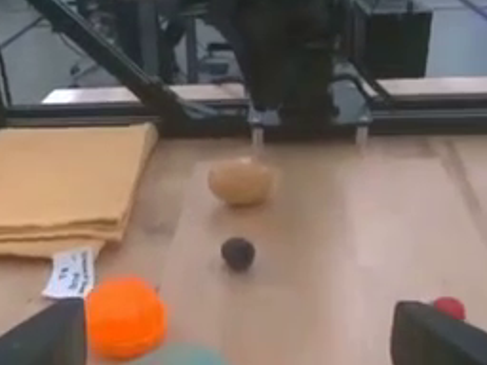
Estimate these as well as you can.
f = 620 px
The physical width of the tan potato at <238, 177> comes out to 2 inches.
